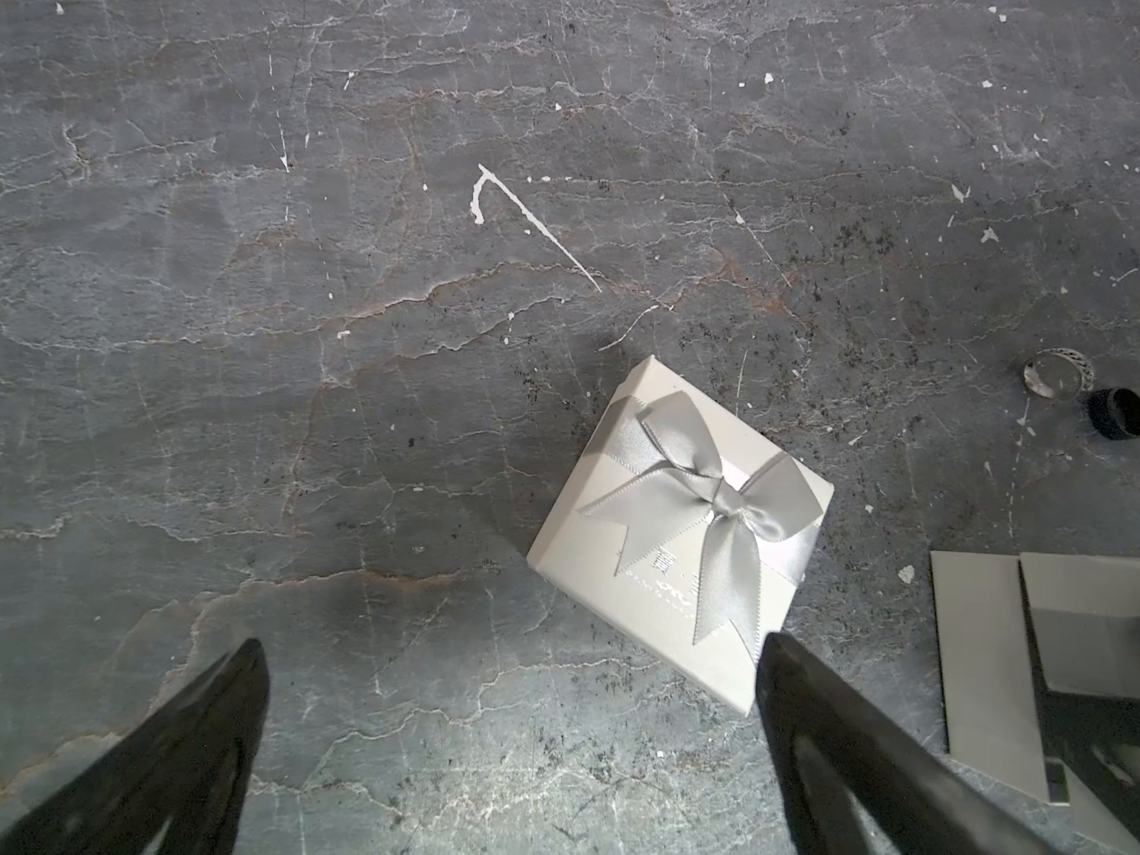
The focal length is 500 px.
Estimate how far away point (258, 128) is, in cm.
19.3
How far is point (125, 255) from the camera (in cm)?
17.4
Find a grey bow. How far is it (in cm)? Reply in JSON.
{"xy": [655, 438], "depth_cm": 15.5}
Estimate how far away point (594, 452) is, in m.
0.160
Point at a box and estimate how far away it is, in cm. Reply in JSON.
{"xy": [645, 598], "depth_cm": 14.7}
